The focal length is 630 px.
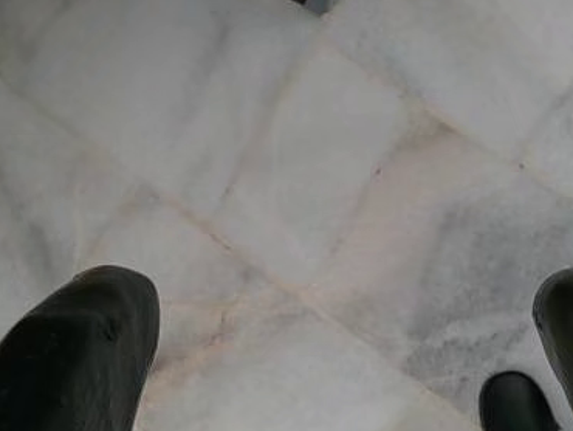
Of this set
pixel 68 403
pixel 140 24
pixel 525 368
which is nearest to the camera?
pixel 68 403

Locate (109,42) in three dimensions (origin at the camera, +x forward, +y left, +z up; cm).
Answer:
(80.3, 22.1, 21.4)

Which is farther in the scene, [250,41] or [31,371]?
[250,41]

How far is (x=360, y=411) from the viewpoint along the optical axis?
2.102ft

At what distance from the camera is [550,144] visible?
642 mm

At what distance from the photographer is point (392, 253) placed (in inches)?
25.99

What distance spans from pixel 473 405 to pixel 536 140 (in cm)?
28.2

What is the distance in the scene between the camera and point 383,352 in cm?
64.5

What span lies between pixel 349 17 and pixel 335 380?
1.315 feet

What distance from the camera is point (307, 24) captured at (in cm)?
72.4

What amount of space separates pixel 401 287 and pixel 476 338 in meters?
0.09

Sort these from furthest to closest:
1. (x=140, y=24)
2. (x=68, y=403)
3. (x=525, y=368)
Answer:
(x=140, y=24) > (x=525, y=368) > (x=68, y=403)

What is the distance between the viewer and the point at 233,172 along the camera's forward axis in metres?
0.72

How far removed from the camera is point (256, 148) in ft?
2.35

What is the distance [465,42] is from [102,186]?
1.468ft

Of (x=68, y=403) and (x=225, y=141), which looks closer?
(x=68, y=403)

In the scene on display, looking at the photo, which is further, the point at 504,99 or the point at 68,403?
the point at 504,99

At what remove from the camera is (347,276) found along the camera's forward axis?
2.190 feet

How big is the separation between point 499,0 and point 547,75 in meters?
0.10

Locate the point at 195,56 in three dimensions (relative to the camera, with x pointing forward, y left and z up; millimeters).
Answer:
(758, 107, 186)

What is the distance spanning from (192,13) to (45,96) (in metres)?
0.22

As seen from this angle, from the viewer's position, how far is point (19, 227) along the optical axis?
2.580 feet

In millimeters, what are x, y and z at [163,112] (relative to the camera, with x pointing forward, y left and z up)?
(757, 146, 120)
